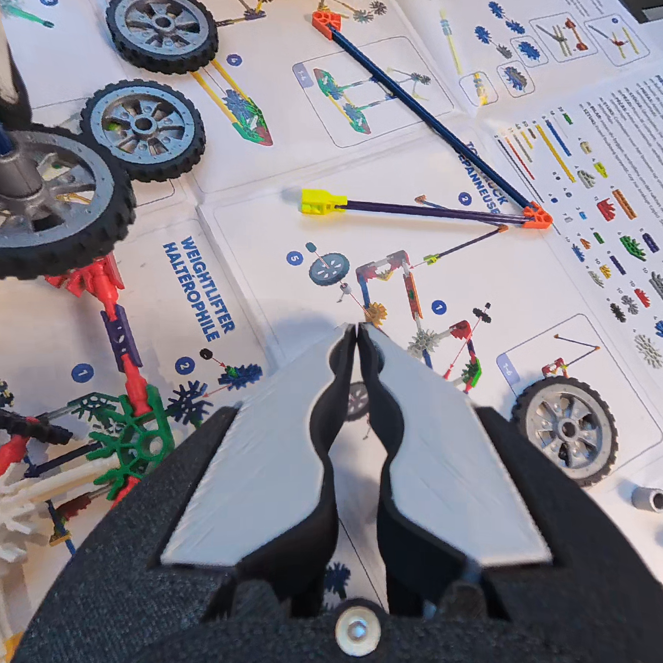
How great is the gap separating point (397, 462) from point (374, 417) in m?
0.04

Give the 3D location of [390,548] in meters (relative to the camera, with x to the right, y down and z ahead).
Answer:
(0.011, 0.041, 0.071)

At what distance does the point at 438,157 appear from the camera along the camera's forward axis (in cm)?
20.3

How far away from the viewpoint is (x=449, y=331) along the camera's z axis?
0.562 feet

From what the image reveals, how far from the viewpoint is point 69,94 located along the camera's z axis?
189mm

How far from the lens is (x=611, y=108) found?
0.751 ft

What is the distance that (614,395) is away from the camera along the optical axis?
0.550 ft

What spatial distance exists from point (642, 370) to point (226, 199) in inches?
7.85

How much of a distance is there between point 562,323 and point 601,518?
133mm

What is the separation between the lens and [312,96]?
20.7cm

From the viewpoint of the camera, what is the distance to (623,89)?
23.5cm

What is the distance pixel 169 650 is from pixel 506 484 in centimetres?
5.9

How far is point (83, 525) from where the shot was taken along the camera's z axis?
13.2 centimetres

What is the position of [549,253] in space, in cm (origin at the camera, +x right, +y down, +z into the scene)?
(10.6, -3.6, 19.0)

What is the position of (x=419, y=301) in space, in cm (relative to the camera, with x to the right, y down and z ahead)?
(4.0, -1.1, 17.5)

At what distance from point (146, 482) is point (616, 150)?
27.0 centimetres

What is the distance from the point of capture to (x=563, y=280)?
18.5cm
